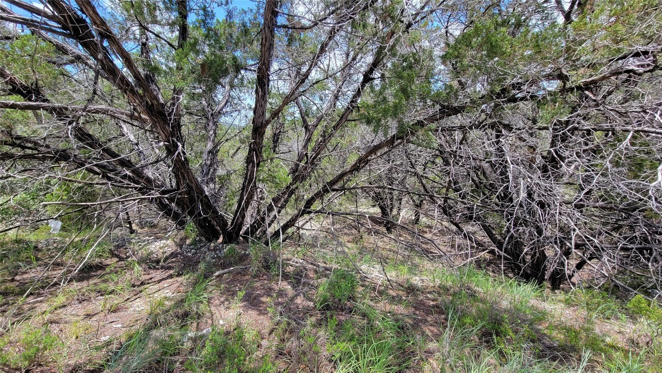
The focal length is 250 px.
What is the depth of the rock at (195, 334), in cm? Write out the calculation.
Edges: (182, 338), (211, 330)
Real size ≈ 22.1 cm
Size in the image = √((211 - 182)² + (338 - 330)²) = 30 px
Depth = focal length × real size / size in the image = 250 × 22.1 / 30 = 184.2 cm
